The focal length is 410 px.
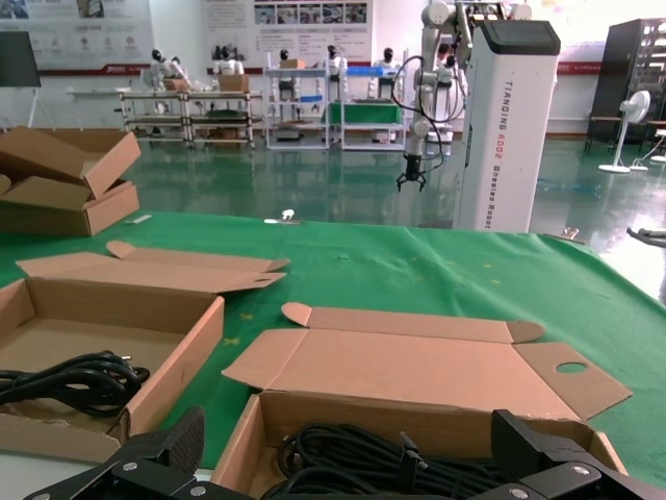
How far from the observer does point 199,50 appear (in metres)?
5.547

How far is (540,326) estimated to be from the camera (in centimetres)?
47.1

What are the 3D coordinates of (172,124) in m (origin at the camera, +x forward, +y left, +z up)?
(5.553, 2.227, 1.737)

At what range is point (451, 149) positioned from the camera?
497.0 centimetres

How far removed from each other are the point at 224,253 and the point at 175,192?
3.297m

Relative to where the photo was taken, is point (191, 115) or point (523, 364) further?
point (191, 115)

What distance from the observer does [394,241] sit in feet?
2.465

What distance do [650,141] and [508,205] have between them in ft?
16.124

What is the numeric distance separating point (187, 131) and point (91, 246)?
529.5 centimetres

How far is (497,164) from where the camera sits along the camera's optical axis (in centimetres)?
148.7

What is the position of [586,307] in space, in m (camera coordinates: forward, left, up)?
(0.544, -0.339, -0.076)

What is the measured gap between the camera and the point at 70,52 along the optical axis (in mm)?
5659

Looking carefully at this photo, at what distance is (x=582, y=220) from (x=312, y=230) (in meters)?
2.952

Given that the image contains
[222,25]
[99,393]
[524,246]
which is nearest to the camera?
[99,393]

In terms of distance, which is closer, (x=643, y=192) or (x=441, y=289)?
(x=441, y=289)

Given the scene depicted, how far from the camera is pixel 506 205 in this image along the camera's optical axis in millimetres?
1555

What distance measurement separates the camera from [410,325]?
0.488 m

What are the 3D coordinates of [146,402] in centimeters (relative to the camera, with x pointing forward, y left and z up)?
(30.8, 14.4, -11.5)

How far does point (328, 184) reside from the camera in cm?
394.6

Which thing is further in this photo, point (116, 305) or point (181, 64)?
point (181, 64)

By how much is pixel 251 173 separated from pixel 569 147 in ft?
14.833

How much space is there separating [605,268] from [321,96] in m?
4.776

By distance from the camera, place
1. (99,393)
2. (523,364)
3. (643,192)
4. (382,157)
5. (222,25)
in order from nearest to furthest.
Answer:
(99,393) → (523,364) → (643,192) → (382,157) → (222,25)
